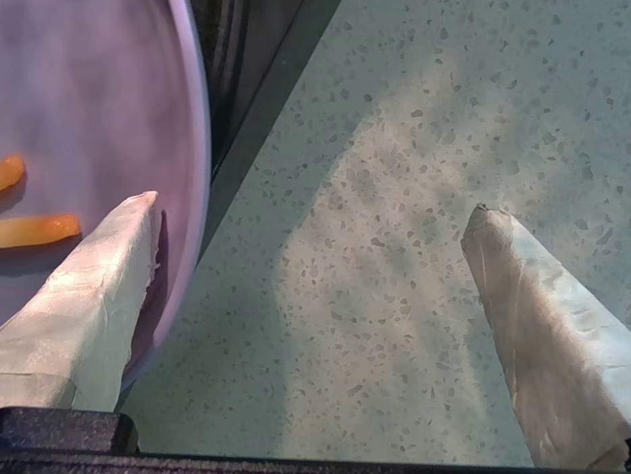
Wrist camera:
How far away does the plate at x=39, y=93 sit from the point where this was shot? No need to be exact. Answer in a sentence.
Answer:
The depth at the plate at x=39, y=93 is 5 in.
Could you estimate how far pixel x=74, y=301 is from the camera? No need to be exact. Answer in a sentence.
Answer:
The distance between the lens and pixel x=74, y=301 is 3 in.
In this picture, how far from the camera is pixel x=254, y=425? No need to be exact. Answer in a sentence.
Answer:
The distance between the lens and pixel x=254, y=425 is 9 in.
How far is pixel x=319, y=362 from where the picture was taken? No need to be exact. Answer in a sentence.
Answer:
The distance between the camera and pixel x=319, y=362 comes out to 8 in.
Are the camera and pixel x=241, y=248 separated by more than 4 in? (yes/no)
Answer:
yes
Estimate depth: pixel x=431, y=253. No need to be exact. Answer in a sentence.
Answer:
The distance between the lens and pixel x=431, y=253 is 7 in.
